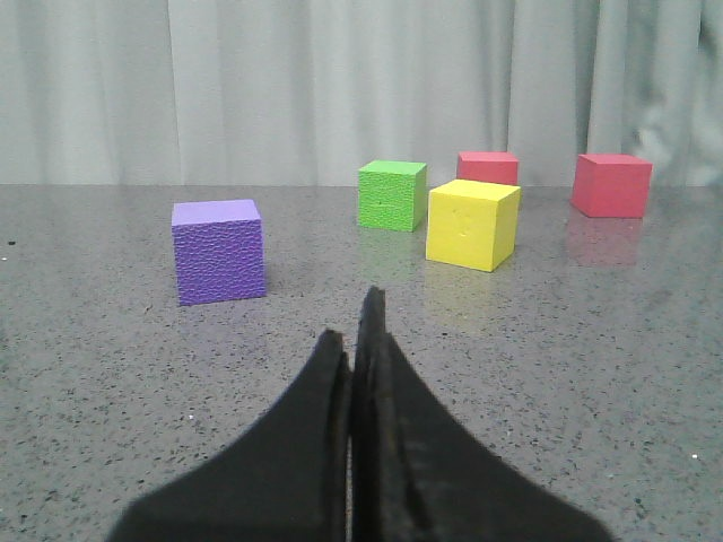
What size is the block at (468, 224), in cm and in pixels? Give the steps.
Physical span ≈ 7.7 cm
Endpoints: (428, 219), (515, 230)
Span in pixels = sqrt((515 - 428)^2 + (230 - 219)^2) = 88 px
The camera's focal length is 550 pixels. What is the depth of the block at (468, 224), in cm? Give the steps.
Distance from the camera = focal length * physical span / span in pixels = 550 * 7.7 / 88 = 48.1 cm
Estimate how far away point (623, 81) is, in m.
0.719
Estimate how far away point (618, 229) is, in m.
0.573
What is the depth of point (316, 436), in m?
0.076
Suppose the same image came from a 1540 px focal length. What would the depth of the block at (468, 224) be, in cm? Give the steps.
Distance from the camera = focal length * physical span / span in pixels = 1540 * 7.7 / 88 = 134.8 cm
